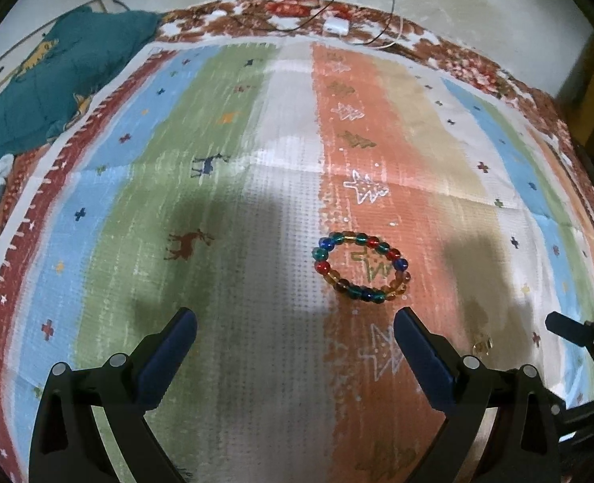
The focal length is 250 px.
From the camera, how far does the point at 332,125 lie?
0.826 ft

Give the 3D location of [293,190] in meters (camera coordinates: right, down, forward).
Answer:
(-0.003, -0.042, 0.198)

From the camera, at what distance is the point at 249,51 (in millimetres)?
357

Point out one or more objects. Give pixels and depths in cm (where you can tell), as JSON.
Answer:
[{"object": "teal quilt", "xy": [51, 95]}, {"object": "striped mat", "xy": [251, 227], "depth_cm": 17.8}]

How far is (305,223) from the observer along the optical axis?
18.4cm

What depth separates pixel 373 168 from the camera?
223 millimetres

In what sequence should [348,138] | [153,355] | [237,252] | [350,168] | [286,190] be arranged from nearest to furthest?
[153,355]
[237,252]
[286,190]
[350,168]
[348,138]

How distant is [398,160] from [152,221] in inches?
9.53

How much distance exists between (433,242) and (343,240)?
84 mm

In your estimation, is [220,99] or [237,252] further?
[220,99]

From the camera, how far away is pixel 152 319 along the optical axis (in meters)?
0.136

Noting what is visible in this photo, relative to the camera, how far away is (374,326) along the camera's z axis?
0.151m

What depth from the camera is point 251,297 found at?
0.500 feet

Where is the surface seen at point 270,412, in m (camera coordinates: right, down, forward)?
(-0.015, 0.100, 0.118)

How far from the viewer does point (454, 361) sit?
63 millimetres

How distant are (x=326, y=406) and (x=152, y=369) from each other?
0.106 metres

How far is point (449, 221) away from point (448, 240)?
0.023 meters

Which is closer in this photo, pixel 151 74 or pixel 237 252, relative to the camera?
pixel 237 252
